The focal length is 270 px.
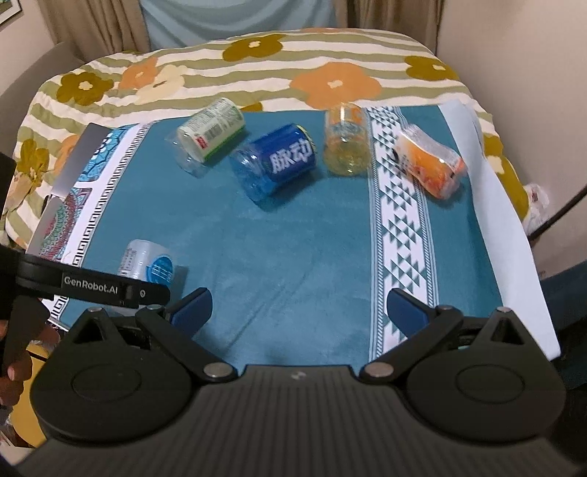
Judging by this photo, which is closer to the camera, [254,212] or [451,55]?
[254,212]

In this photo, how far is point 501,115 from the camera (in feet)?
2.35

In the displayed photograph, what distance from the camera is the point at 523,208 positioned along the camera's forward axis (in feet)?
1.45

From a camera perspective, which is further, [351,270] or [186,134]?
[186,134]

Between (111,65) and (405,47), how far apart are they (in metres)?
1.50

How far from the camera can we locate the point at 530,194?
568mm

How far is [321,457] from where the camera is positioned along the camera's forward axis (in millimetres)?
32

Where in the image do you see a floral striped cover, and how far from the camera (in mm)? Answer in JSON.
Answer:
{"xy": [257, 70], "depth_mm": 859}

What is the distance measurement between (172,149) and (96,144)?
49.7 centimetres

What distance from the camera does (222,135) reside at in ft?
1.16

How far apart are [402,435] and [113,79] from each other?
1561 millimetres

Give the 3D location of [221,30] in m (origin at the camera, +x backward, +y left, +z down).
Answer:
(-1.267, 0.444, -1.148)

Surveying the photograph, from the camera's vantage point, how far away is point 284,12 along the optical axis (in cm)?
119.1

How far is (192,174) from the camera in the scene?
364 millimetres

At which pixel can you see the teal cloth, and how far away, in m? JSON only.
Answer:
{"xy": [294, 239], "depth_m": 0.297}

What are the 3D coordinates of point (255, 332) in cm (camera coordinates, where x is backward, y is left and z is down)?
(-24.6, 4.0, 10.3)

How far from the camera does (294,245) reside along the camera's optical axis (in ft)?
0.96

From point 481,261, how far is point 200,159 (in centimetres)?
37.8

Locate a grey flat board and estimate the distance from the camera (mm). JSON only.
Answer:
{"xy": [77, 158], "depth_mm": 590}

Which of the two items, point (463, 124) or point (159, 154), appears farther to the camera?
point (159, 154)
